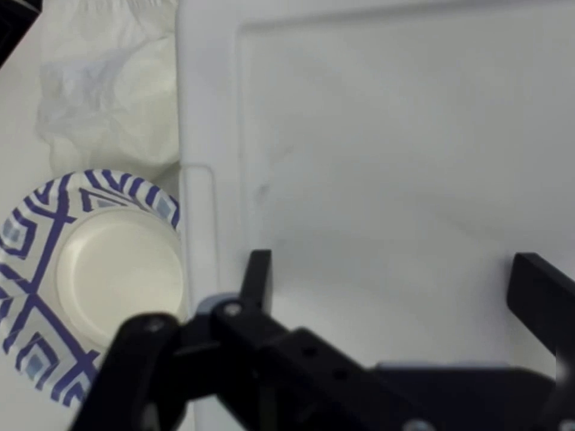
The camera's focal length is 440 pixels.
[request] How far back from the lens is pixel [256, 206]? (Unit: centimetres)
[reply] 16.6 centimetres.
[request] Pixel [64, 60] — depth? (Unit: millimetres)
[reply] 300 millimetres.
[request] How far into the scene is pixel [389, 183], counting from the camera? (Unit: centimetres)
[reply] 15.9 centimetres.
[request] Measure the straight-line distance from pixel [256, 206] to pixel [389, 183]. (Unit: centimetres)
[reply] 5.0 centimetres.
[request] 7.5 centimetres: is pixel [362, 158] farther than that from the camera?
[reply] Yes.
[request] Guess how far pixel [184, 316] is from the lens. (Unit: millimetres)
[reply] 298 millimetres.
